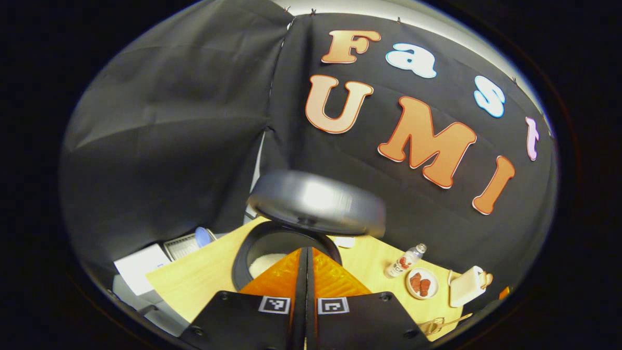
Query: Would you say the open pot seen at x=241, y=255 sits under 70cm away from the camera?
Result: Yep.
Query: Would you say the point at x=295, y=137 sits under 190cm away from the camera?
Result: Yep.
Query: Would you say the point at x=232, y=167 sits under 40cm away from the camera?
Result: Nope.
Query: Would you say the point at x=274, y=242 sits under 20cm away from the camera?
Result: Nope.
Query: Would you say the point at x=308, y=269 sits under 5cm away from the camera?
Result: Nope.
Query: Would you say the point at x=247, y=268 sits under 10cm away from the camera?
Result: Nope.
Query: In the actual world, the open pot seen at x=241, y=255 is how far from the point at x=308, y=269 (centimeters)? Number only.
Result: 26.4
